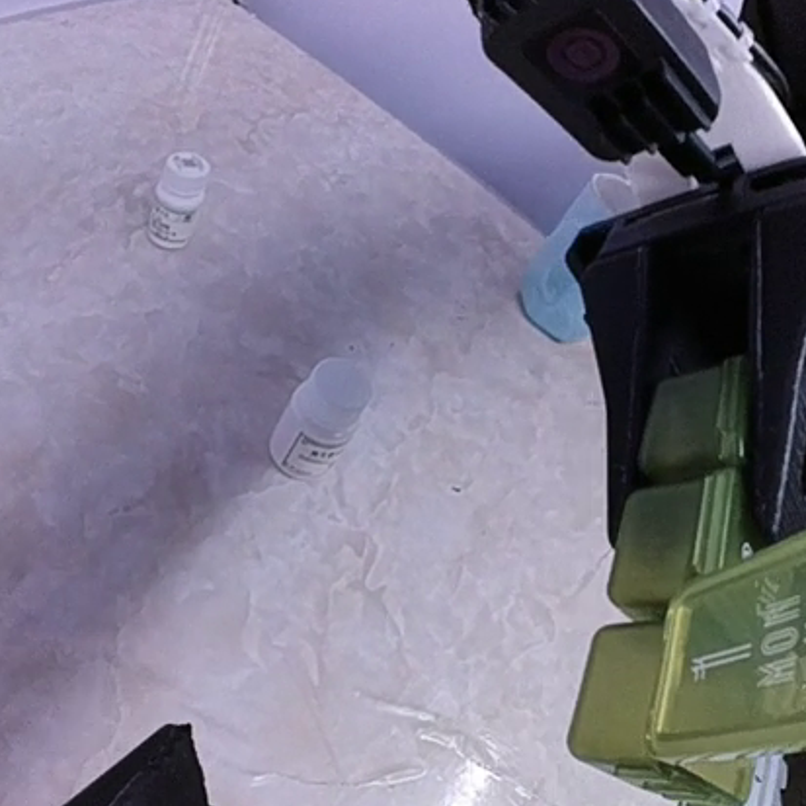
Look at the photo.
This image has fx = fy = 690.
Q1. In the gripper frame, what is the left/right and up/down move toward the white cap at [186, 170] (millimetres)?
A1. 162 mm to the left, 65 mm up

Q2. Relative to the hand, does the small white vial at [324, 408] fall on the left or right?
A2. left

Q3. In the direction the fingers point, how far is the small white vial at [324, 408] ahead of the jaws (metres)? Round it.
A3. ~0.20 m

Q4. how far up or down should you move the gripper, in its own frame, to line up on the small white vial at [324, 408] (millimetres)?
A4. 34 mm down

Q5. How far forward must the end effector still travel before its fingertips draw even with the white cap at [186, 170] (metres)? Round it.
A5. ~0.30 m

